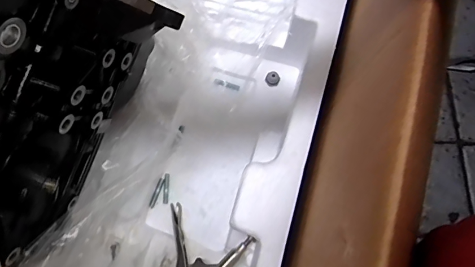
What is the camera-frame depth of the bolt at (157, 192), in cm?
61.3
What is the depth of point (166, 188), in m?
0.61
